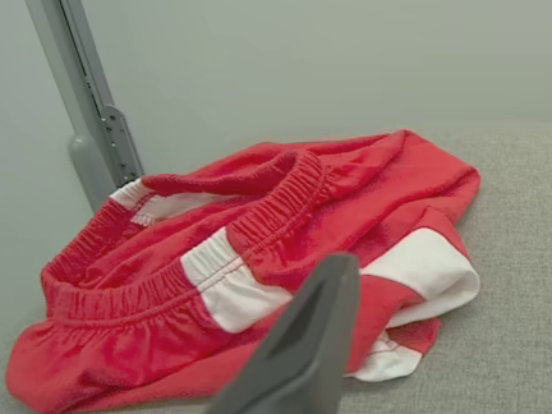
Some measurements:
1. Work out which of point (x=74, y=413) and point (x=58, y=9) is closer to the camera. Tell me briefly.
Measured from the camera, the closer of point (x=74, y=413) and point (x=58, y=9) is point (x=74, y=413).
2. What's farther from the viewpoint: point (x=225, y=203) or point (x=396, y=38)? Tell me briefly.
Ranking point (x=225, y=203) and point (x=396, y=38) by depth, the farther comes out as point (x=396, y=38).
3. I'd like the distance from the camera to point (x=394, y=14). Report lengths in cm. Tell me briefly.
In this image, the depth of point (x=394, y=14) is roughly 80.9 cm.
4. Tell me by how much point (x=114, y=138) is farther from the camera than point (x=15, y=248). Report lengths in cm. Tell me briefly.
The additional distance from the camera to point (x=114, y=138), beyond point (x=15, y=248), is 21.6 cm.
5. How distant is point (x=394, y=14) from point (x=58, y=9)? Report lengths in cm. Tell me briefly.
Measured in 3D, the distance from point (x=58, y=9) to point (x=394, y=14) is 43.4 cm.
